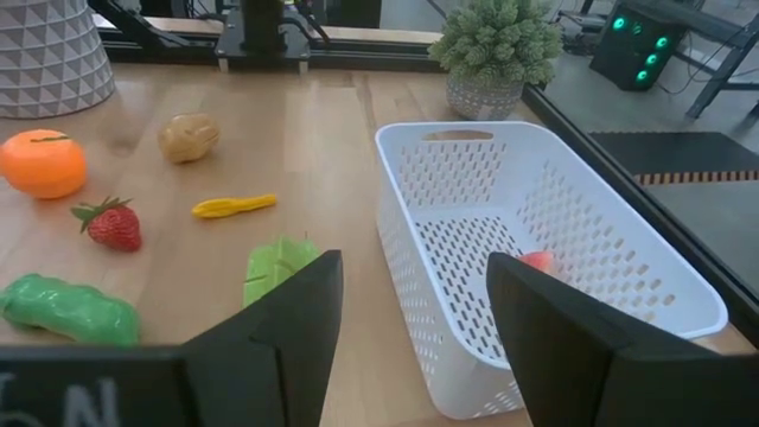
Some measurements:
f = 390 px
> Someone sees this photo reflected in a mirror. Which half, right or left, should they look at to find the strawberry at (109,220)?
1) left
2) right
2
> Which way must the camera pan, right or left, for the yellow toy fruit at (187,136) to arrive at the middle of the frame?
1) right
2) left
2
> If your eyes travel down the frame, which of the strawberry at (109,220) or the yellow toy fruit at (187,136) is the final one they meet?
1) the yellow toy fruit
2) the strawberry
2
